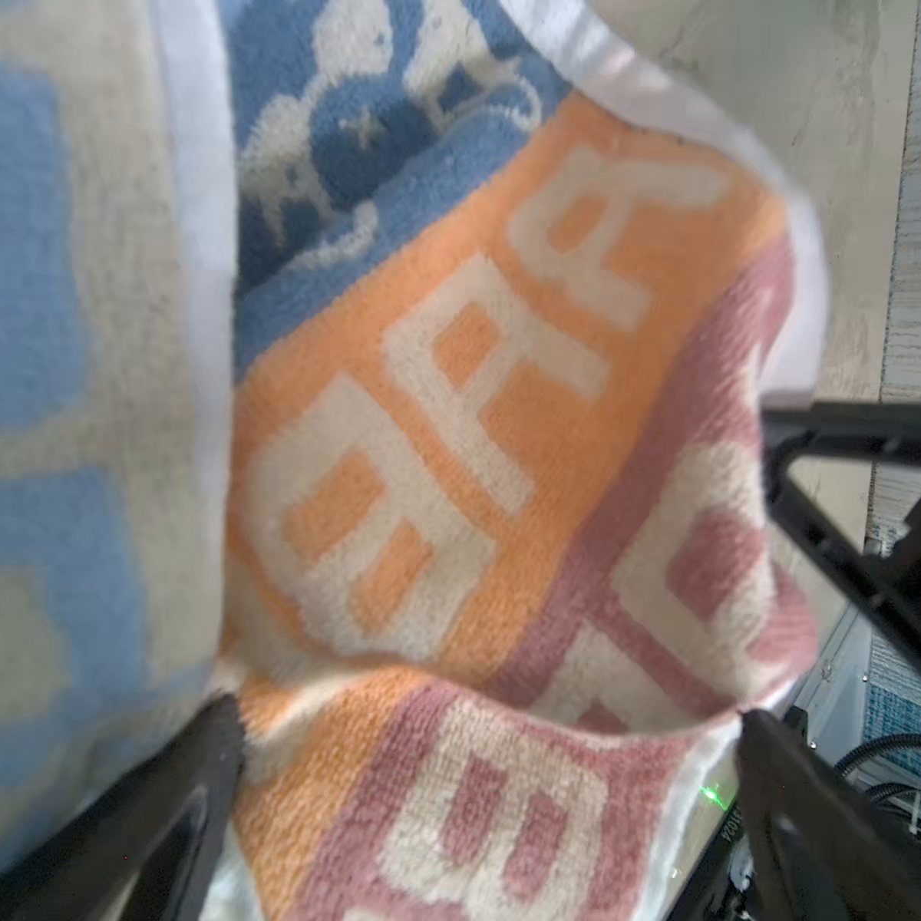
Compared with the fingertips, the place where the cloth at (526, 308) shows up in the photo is higher.
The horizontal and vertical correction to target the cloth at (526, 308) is 0.011 meters to the right and 0.061 meters up.
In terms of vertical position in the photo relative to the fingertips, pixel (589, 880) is further down.
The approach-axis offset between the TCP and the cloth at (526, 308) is 0.055 meters.
